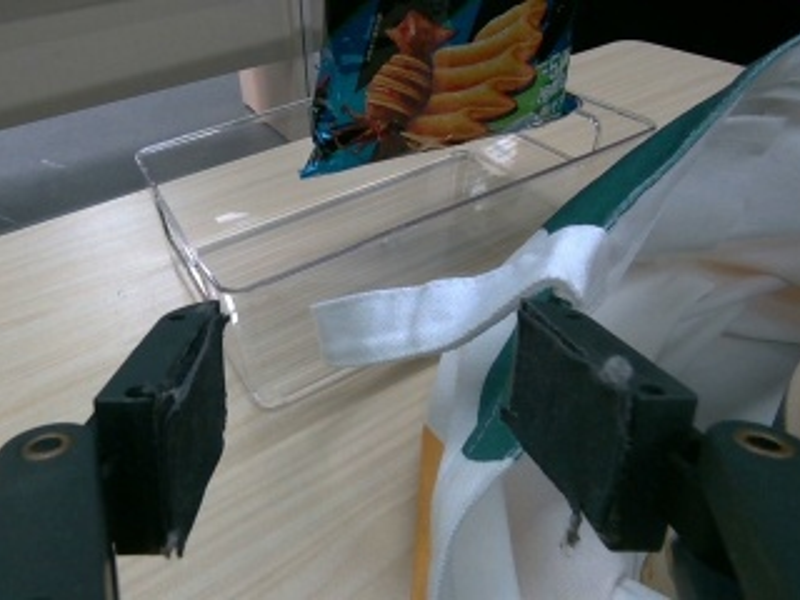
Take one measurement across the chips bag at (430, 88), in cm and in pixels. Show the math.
Real size ≈ 13.8 cm
Endpoints: (316, 88), (563, 88)
Size in pixels = 563 - 316 = 247 px
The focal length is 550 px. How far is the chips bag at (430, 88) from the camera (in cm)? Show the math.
Distance = focal length × real size / size in pixels = 550 × 13.8 / 247 = 30.7 cm
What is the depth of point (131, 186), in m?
1.729
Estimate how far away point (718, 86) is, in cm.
51.3
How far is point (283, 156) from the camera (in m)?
0.463
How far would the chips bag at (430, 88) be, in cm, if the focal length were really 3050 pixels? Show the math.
Distance = focal length × real size / size in pixels = 3050 × 13.8 / 247 = 170.4 cm
